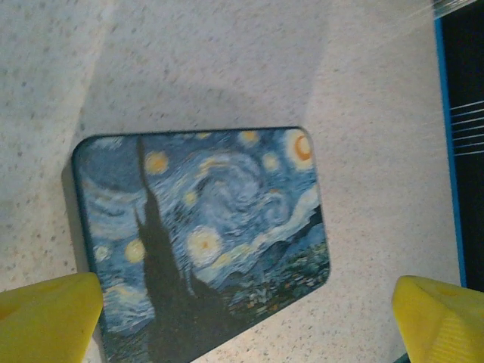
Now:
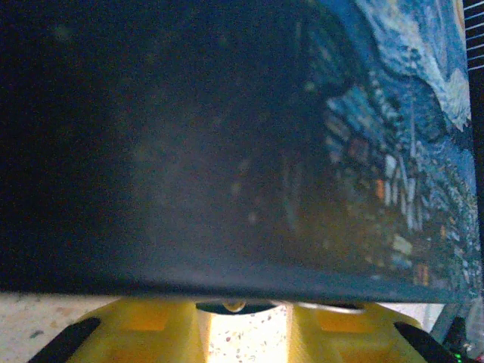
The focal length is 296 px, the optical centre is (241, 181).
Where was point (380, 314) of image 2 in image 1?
on the gripper
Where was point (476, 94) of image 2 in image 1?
[465, 175]
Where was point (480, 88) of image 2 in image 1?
[468, 170]
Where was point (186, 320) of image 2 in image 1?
moved
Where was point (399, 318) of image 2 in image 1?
on the gripper
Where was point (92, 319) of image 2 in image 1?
on the gripper
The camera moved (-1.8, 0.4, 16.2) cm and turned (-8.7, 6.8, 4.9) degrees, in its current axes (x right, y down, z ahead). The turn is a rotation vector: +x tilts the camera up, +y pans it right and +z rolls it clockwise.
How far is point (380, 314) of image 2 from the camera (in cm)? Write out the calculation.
In image 1: it moves with the camera, so can't triangulate
Estimated depth ≈ 6.5 cm
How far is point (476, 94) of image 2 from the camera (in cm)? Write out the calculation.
In image 1: (465, 175)
Lens distortion: small
Corrected for the turn = (465, 175) rotated by (8.7, -6.8, -4.9) degrees = (415, 115)
Parallax in x = 415 − 476 = -61 px
Pixels from centre = 415 − 241 = 174 px
Depth = (focal length × move right − pixels from centre × move ahead) / parallax = (296 × (-1.8) − 174 × 16.2) / (-61) = (-532.8 − 2818.8) / (-61) = -3351.6 / (-61) = 54.9 cm
